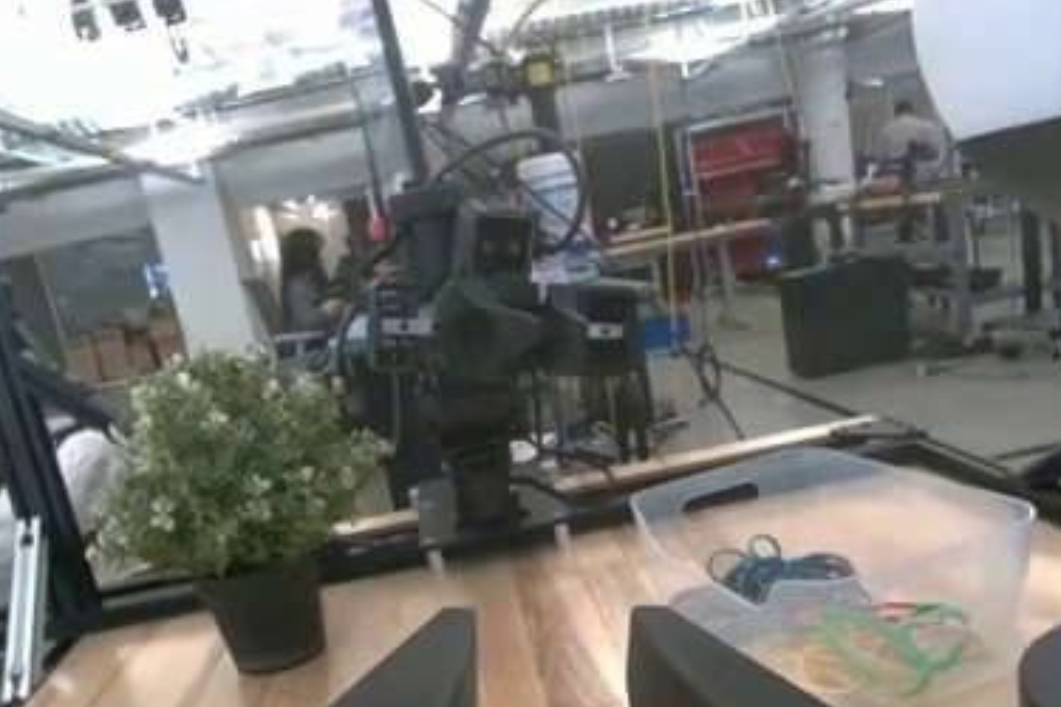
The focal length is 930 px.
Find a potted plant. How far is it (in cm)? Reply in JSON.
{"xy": [247, 465], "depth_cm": 55.0}
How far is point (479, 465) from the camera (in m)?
0.765
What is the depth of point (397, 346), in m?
0.597
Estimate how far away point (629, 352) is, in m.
0.627
